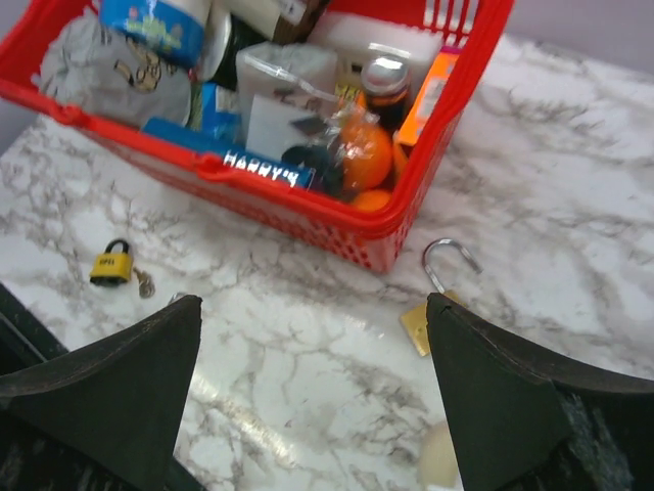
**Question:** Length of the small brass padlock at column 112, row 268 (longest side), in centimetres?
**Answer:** Judging from the image, the small brass padlock at column 112, row 268 is about 6.9 centimetres long.

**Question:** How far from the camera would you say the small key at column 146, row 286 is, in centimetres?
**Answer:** The small key at column 146, row 286 has a depth from the camera of 54.5 centimetres.

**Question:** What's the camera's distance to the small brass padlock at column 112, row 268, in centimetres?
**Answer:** The distance between the lens and the small brass padlock at column 112, row 268 is 53.5 centimetres.

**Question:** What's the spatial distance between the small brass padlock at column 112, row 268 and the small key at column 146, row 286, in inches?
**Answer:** The real-world distance between the small brass padlock at column 112, row 268 and the small key at column 146, row 286 is approximately 1.9 inches.

